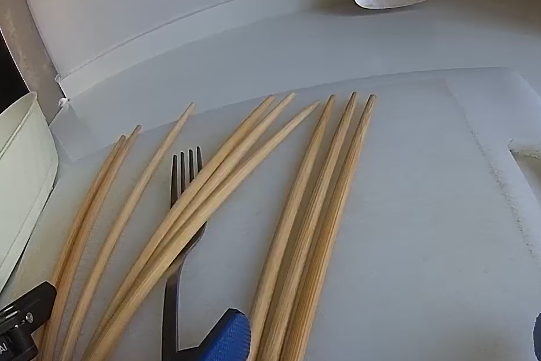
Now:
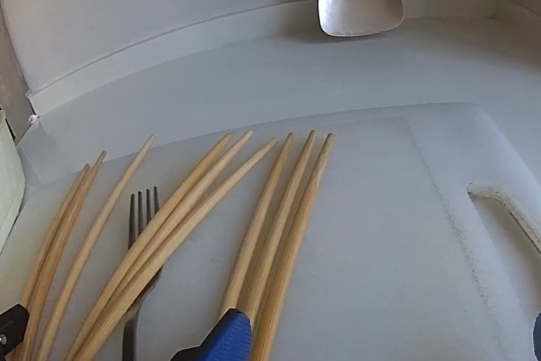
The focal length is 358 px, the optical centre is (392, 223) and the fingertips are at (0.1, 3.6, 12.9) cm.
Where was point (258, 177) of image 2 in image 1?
[302, 136]
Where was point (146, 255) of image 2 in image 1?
[190, 211]
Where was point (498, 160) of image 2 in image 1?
[537, 121]
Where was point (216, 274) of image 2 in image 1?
[262, 228]
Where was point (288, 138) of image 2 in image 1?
[330, 99]
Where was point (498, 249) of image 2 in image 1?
out of view
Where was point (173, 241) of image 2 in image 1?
[217, 198]
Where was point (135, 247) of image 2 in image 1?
[178, 205]
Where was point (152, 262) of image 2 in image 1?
[195, 218]
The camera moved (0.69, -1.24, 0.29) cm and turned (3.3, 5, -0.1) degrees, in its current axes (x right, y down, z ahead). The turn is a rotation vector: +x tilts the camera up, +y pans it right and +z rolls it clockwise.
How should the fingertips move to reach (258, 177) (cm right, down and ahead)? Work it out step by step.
Match in image 1: (302, 136)
Lens distortion: small
Without the rotation = (302, 136) rotated by (-3.3, -5, 0.1) degrees = (269, 155)
Parallax in y = 155 − 177 = -22 px
Pixels from centre = 155 − 223 = -68 px
Depth = (focal length × move down − pixels from centre × move ahead) / parallax = (358 × (-1.24) − (-68) × 0.29) / (-22) = (-443.92 − (-19.72)) / (-22) = -424.2 / (-22) = 19.3 cm
Right of the camera ≈ -7.7 cm
Down from the camera ≈ -2.6 cm
Offset = (right, down, depth) − fingertips = (-7.7, -2.6, 19.3) − (0.1, 3.6, 12.9) = (-7.8, -6.2, 6.4) cm
If I closed now, would that point be between the fingertips? no
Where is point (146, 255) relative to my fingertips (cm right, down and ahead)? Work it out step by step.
Match in image 1: (190, 211)
Lens distortion: too large to triangulate
Depth ≈ 13.9 cm
Right of the camera ≈ -11.6 cm
Down from the camera ≈ 1.5 cm
Offset = (right, down, depth) − fingertips = (-11.6, 1.5, 13.9) − (0.1, 3.6, 12.9) = (-11.7, -2.1, 1.0) cm
If I closed now, would that point be between the fingertips? no
